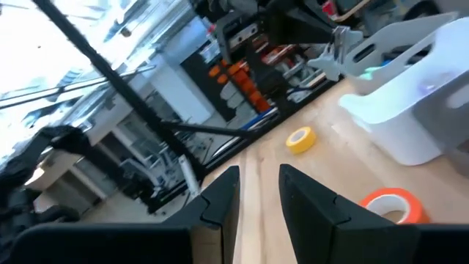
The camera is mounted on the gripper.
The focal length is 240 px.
Operator: Find the distance between the yellow roll @ (300,140) and the camera. Tell me briefly.
Robot: Along the camera's viewing axis, the yellow roll @ (300,140) is 49.2 cm out.
Operator: How about the yellow roll @ (300,140), does it exceed 3 cm across? Write 1 for yes and 0 for no.
Robot: 1
Operator: what depth is the orange tape roll @ (390,200) at
Tell me briefly.
Robot: Along the camera's viewing axis, the orange tape roll @ (390,200) is 25.5 cm out.
Operator: Please estimate how far the orange tape roll @ (390,200) lies from the yellow roll @ (300,140). Tell me briefly.
Robot: The straight-line distance between the orange tape roll @ (390,200) and the yellow roll @ (300,140) is 24.7 cm.
